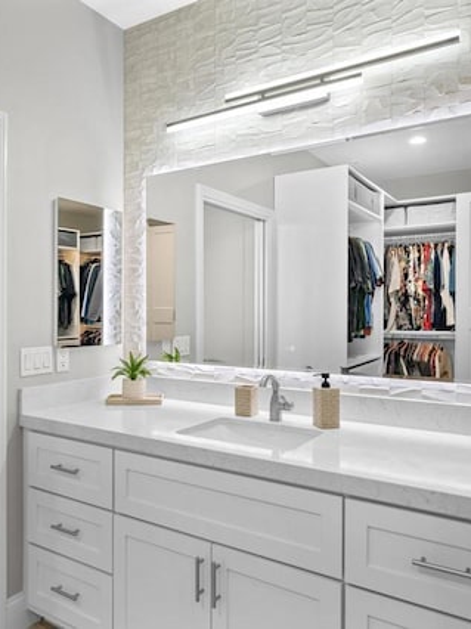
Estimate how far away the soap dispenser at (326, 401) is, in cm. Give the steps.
Opposite edges: (326, 372), (326, 429)
True size ≈ 20.1 cm
Size in the image = 429 - 372 = 57 px
Focal length ≈ 510 px
Distance from the camera = focal length × true size / size in the image = 510 × 20.1 / 57 = 179.8 cm
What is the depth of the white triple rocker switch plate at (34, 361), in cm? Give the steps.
Opposite edges: (19, 361), (54, 361)
True size ≈ 14.0 cm
Size in the image = 54 - 19 = 35 px
Distance from the camera = focal length × true size / size in the image = 510 × 14.0 / 35 = 204.0 cm
